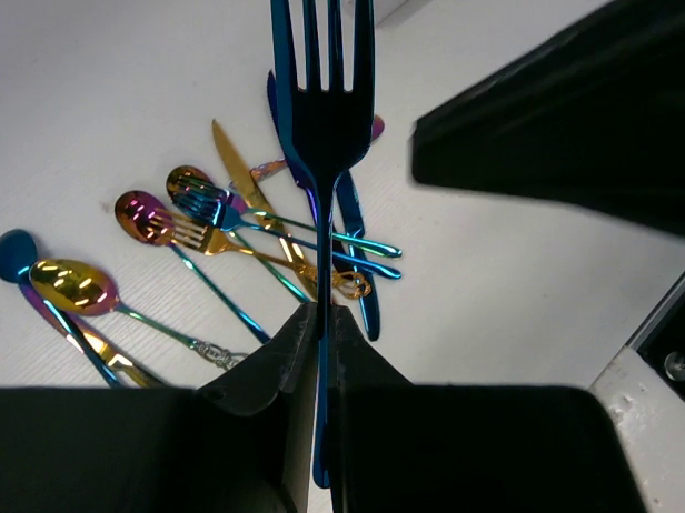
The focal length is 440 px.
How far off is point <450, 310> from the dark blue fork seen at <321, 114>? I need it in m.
0.337 m
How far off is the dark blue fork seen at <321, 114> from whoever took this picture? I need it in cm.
10.9 cm
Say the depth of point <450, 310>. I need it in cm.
41.5 cm
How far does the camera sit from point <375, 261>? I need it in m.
0.413 m
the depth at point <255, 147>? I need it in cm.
41.5 cm
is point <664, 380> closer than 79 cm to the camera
yes
